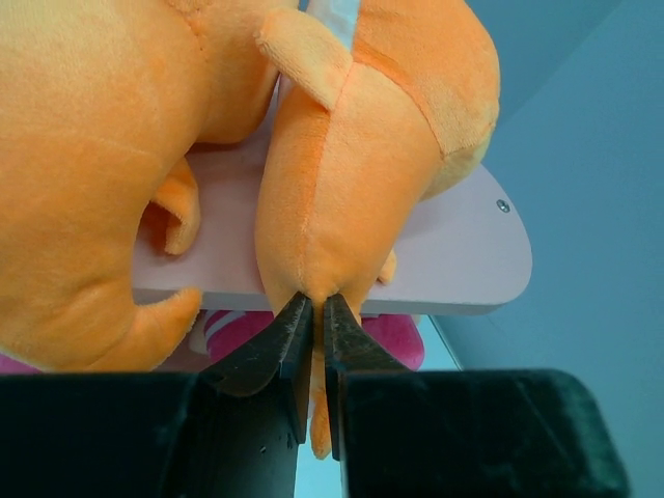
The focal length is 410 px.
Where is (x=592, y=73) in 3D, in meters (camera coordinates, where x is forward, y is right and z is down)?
(0.541, 0.348, -0.245)

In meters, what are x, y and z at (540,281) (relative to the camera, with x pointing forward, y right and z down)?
(0.625, 0.318, 0.042)

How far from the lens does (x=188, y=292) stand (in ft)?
0.49

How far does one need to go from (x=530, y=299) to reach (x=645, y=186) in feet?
0.72

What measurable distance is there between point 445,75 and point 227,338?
0.19 meters

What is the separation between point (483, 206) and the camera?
309mm

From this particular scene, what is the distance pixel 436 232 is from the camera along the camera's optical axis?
0.849ft

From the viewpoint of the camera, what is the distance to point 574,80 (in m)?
0.56

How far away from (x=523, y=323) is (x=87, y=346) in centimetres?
65.9

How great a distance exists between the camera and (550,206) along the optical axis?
0.60m

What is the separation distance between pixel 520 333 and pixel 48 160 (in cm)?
68.7

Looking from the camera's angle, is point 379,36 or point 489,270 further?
point 489,270

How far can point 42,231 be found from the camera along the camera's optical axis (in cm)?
9.9

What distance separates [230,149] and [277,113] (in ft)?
0.17

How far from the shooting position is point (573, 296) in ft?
1.94

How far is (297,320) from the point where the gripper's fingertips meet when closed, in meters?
0.04

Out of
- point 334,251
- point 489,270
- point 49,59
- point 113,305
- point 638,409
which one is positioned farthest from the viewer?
point 638,409

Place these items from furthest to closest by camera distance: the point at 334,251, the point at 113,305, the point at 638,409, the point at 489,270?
the point at 638,409 → the point at 489,270 → the point at 334,251 → the point at 113,305

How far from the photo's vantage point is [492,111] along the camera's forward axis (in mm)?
181

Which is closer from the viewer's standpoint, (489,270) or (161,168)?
(161,168)

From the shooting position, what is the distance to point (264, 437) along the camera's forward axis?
2.75 inches

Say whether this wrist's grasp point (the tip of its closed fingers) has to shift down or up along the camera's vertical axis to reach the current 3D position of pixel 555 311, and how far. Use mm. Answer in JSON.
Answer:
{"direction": "down", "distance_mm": 70}

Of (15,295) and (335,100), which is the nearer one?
(15,295)

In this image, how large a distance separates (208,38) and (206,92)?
0.056 ft

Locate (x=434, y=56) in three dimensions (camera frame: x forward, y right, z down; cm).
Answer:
(15.9, 3.9, -7.8)

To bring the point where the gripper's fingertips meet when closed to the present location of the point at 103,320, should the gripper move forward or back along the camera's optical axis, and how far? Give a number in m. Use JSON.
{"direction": "back", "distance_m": 0.032}

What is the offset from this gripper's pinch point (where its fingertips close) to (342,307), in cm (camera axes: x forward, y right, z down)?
(-3.0, 0.8, -0.1)
